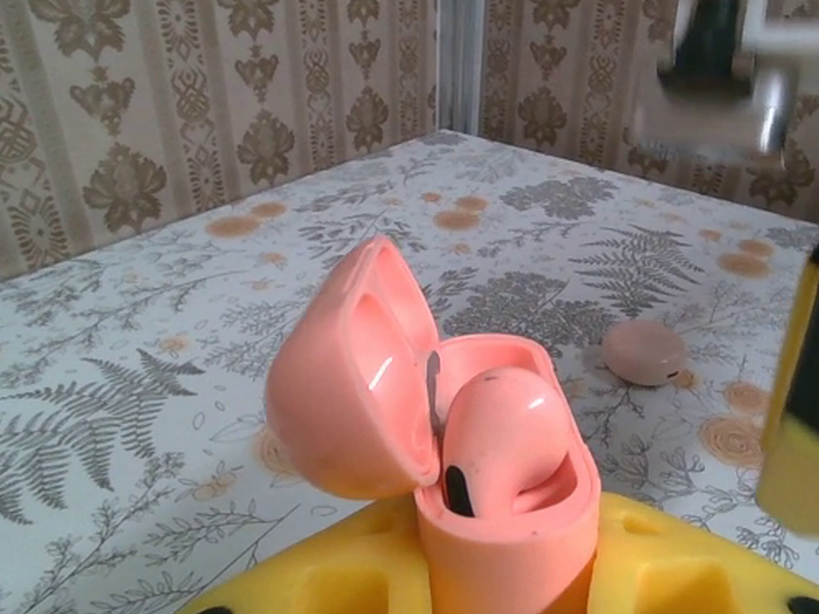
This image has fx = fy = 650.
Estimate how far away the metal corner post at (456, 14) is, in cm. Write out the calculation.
Actual size: about 5.3 cm
Endpoints: (438, 14), (483, 15)
Size in pixels = sqrt((483 - 438)^2 + (15 - 14)^2) = 45 px
Distance from the camera = focal length * actual size / size in pixels = 650 * 5.3 / 45 = 76.6 cm
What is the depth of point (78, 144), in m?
0.474
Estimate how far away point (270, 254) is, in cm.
48.2
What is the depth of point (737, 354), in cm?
40.5
